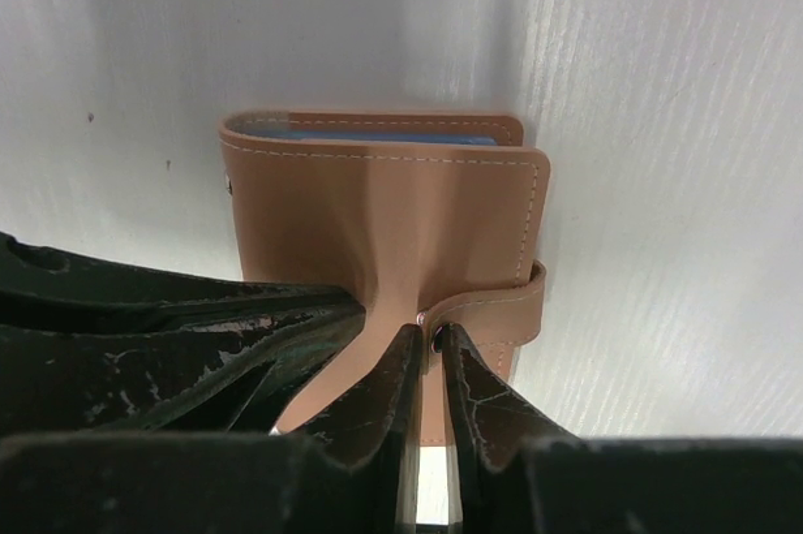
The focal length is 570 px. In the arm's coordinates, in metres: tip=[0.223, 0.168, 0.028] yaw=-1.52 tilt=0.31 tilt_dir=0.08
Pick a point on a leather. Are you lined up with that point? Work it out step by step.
Leather: pixel (399, 220)
Spot straight below the gripper: (431, 282)
Offset right in the image ≈ -0.007 m
Offset up in the image ≈ 0.031 m
Image right, in the arm's axes = (cos(yaw), sin(yaw)) = (cos(-1.52), sin(-1.52)) = (0.051, -0.999)
Image up, in the arm's axes = (-sin(yaw), cos(yaw)) = (0.999, 0.051)
Move = offset right · image right + offset up · image up = -0.007 · (0.051, -0.999) + 0.031 · (0.999, 0.051) = (0.031, 0.009) m
New position = tip + move = (0.223, 0.168) + (0.031, 0.009) = (0.254, 0.177) m
Distance to move = √(0.031² + 0.009²) = 0.032 m
Lined up (within 0.02 m)? 0.032 ≥ 0.02, so no
